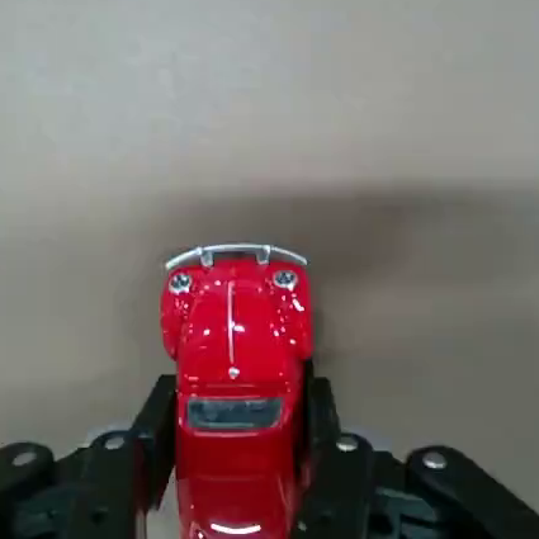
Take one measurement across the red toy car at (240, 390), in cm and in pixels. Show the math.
Actual size ≈ 3.2 cm
Opposite edges: (178, 394), (302, 388)
Size in pixels = √((302 − 178)² + (394 − 388)²) = 124 px
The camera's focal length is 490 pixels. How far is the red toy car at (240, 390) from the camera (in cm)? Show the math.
Distance from the camera = focal length × actual size / size in pixels = 490 × 3.2 / 124 = 12.6 cm
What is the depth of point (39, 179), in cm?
16.4
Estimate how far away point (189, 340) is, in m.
0.129
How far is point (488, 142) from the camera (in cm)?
15.5
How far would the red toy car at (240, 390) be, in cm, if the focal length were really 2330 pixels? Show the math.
Distance from the camera = focal length × actual size / size in pixels = 2330 × 3.2 / 124 = 60.1 cm
